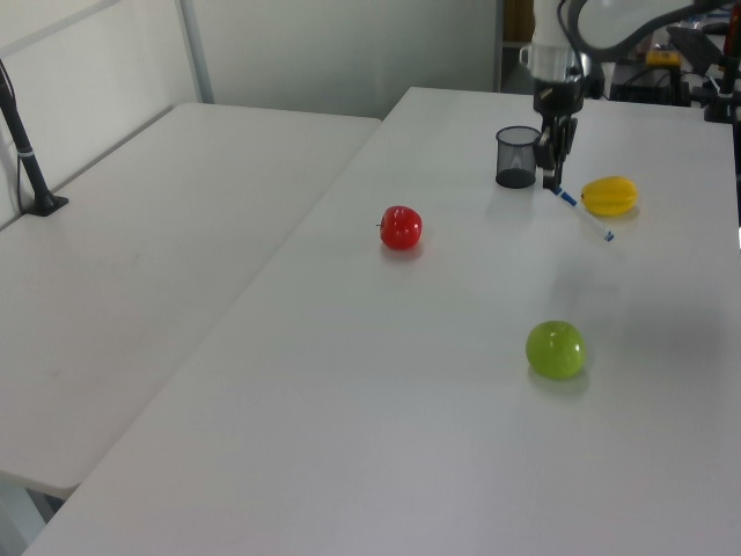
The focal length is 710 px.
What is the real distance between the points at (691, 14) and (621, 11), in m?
0.080
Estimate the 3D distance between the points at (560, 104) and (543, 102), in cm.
2.6
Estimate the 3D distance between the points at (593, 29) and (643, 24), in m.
0.058
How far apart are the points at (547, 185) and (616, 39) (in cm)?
30.0
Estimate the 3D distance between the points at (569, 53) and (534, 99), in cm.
9.3
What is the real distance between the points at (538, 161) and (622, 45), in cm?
24.6
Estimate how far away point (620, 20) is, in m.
0.864
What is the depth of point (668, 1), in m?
0.840
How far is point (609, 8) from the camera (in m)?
0.864
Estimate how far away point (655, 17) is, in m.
0.854
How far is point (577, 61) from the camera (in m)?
1.012
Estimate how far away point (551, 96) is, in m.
1.048
